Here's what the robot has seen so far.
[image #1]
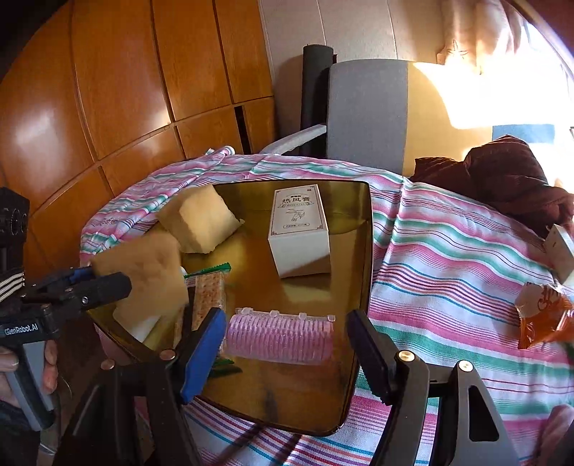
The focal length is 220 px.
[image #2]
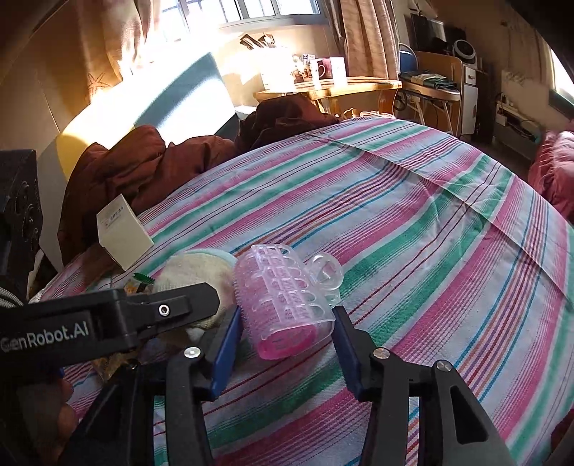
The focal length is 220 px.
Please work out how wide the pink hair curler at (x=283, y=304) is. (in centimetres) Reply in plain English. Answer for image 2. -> About 6 cm.
